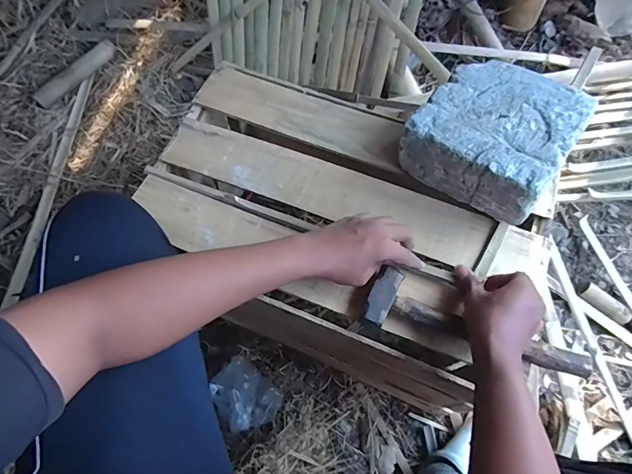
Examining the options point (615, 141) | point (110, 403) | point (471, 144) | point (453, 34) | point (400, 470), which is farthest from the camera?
point (453, 34)

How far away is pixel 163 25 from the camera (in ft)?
3.564

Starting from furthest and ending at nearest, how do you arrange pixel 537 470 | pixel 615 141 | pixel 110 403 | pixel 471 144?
pixel 615 141
pixel 471 144
pixel 110 403
pixel 537 470

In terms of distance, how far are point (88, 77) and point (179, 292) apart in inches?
36.58

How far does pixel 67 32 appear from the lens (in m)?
1.078

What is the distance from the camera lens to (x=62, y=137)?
3.242 feet

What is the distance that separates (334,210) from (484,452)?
1.181 feet

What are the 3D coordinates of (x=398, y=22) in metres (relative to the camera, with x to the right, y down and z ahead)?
(0.169, -0.445, 0.865)

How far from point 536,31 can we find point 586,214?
21.23 inches

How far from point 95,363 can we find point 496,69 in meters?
0.619

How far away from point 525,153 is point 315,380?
21.73 inches

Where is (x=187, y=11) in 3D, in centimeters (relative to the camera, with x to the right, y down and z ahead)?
(-35.7, -62.6, 114.3)

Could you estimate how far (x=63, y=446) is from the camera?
1.275 feet

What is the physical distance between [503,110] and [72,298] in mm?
548

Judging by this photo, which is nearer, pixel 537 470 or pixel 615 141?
pixel 537 470

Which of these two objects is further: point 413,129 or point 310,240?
point 413,129

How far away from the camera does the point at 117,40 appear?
1068 millimetres

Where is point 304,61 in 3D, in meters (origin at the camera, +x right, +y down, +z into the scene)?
(-0.028, -0.430, 1.015)

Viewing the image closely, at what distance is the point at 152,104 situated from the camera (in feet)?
3.397

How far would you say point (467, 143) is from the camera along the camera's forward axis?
21.18 inches

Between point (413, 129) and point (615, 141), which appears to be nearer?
point (413, 129)

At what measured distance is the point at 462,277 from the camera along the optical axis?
53.8cm

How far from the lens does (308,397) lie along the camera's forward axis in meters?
0.812
